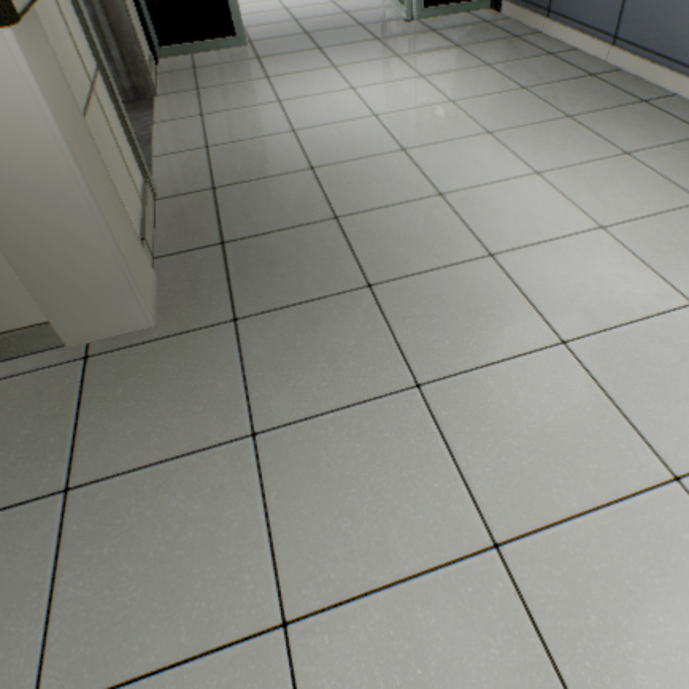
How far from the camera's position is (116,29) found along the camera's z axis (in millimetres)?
3167

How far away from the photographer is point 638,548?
1162mm

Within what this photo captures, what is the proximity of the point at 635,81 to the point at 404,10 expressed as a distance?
7.64 feet

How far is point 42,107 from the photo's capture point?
4.22 ft

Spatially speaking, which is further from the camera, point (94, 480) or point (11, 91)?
point (94, 480)

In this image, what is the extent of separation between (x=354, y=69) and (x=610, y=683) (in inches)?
146

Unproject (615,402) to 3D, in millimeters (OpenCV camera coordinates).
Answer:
(780, 162, 1427)

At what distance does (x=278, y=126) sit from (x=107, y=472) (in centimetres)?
225

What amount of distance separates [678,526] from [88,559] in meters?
1.40

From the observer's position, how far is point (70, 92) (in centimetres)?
150

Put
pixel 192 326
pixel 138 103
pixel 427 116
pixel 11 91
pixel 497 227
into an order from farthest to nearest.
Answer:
pixel 138 103 > pixel 427 116 > pixel 497 227 > pixel 192 326 > pixel 11 91

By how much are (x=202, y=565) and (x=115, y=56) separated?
331 cm

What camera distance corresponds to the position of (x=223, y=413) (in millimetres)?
1558

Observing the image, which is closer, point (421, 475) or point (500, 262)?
point (421, 475)

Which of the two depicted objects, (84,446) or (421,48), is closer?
(84,446)

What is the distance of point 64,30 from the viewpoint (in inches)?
66.9

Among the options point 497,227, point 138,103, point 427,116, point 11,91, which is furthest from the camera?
point 138,103

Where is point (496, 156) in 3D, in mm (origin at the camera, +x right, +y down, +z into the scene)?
(779, -965, 2473)

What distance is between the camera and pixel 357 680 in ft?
3.51

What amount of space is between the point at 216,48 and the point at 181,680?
4.44m

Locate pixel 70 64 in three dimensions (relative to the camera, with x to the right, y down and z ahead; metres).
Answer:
(-0.90, -0.94, 1.68)

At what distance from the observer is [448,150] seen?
8.42 ft

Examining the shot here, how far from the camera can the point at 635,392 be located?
144cm
